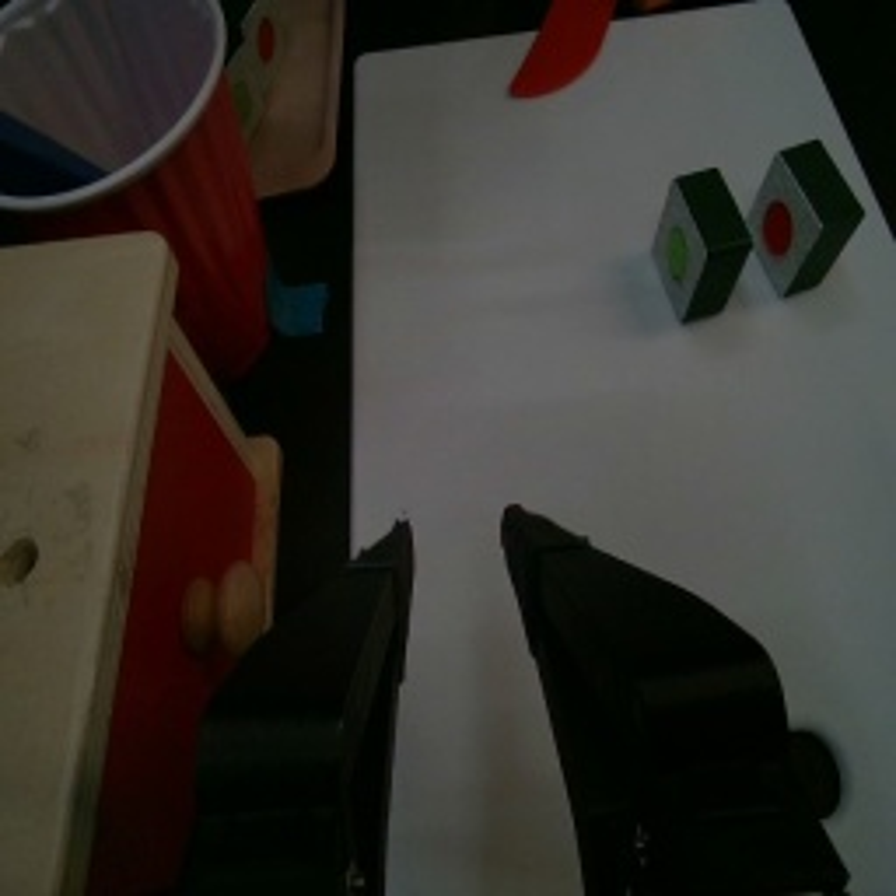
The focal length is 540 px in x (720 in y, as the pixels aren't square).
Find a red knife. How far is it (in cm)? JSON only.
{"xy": [561, 47], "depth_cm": 31.8}
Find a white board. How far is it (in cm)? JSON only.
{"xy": [526, 334], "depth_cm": 25.1}
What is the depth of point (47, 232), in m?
0.163
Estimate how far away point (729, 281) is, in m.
0.231
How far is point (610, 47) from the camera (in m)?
0.319
